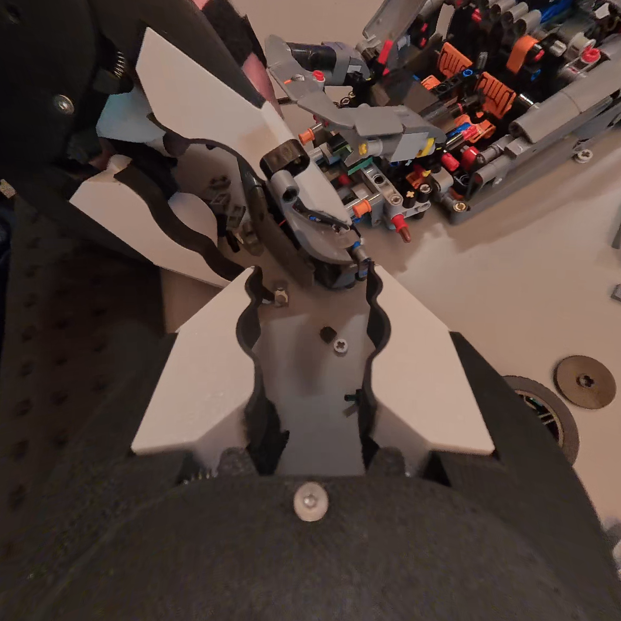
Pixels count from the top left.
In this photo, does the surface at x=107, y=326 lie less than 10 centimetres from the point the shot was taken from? No.
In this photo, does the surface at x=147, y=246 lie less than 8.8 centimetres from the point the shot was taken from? No.
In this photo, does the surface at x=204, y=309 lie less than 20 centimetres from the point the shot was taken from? Yes.
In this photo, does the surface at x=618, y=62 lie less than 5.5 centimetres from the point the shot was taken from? No.
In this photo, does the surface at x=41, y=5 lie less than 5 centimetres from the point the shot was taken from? No.
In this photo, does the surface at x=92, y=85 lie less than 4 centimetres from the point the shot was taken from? No.
